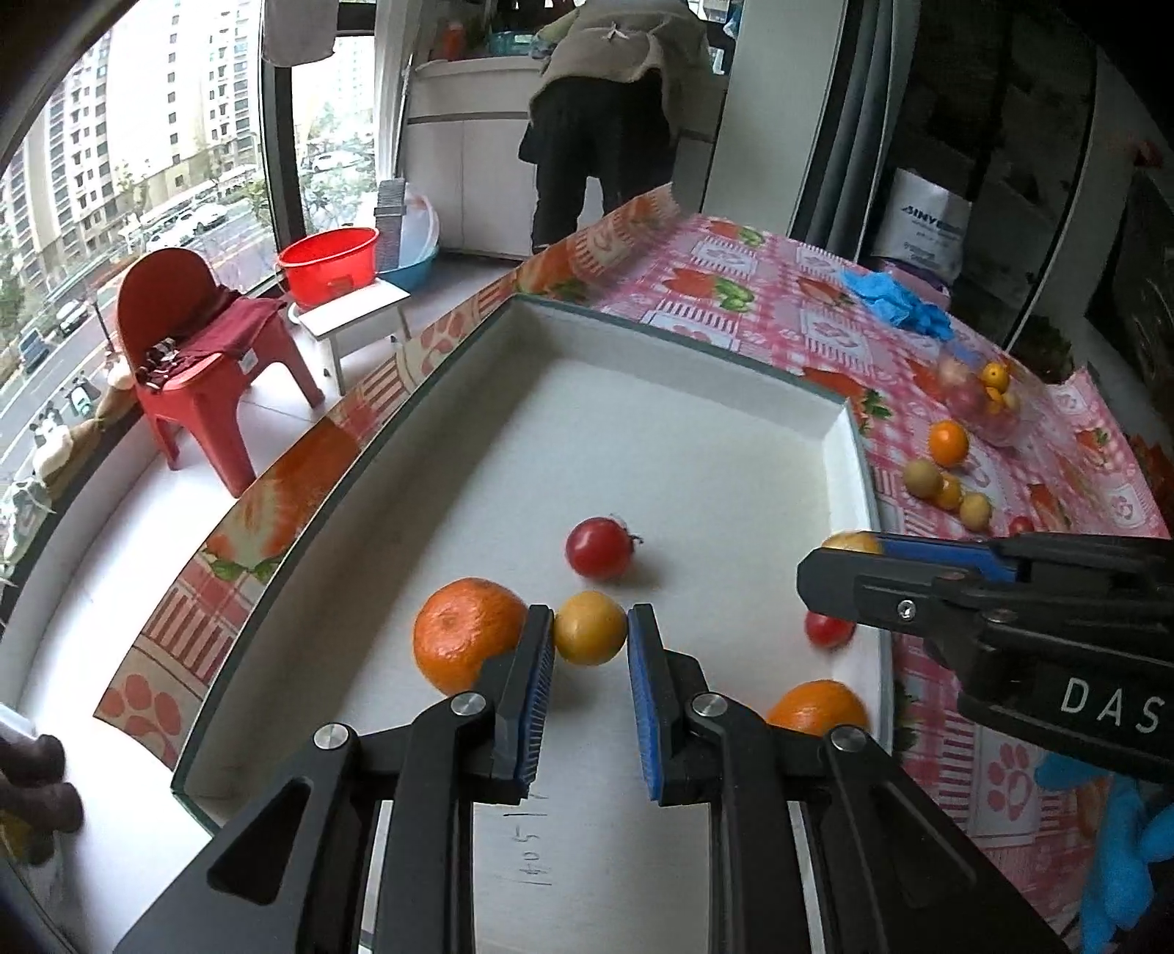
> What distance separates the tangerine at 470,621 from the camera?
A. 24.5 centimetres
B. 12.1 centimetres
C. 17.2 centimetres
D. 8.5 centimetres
B
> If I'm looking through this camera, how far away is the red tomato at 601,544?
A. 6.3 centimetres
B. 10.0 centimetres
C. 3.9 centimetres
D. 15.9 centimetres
D
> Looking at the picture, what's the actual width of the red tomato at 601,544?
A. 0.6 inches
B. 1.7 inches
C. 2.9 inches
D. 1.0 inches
D
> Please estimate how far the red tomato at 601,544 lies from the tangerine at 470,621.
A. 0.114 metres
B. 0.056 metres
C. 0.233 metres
B
